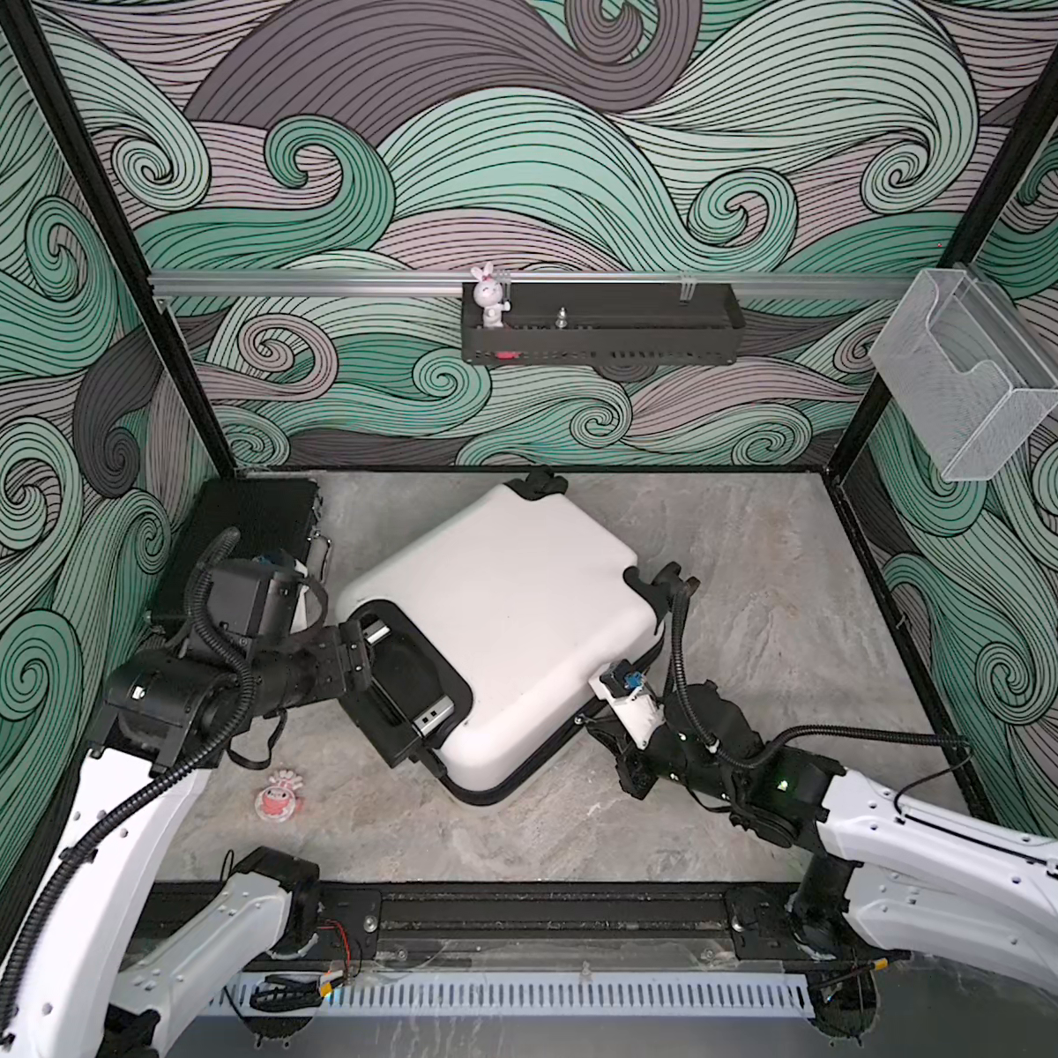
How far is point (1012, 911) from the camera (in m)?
0.468
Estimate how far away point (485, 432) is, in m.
1.206
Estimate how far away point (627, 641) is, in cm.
78.2
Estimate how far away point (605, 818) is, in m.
0.830
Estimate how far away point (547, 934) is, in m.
0.752
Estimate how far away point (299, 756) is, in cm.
88.5
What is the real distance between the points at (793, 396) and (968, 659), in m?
0.515
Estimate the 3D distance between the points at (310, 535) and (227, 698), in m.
0.695
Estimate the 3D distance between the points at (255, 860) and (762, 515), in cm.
95.7
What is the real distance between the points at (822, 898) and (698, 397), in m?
0.798
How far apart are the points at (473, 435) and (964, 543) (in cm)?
80.9
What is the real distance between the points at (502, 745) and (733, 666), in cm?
44.1
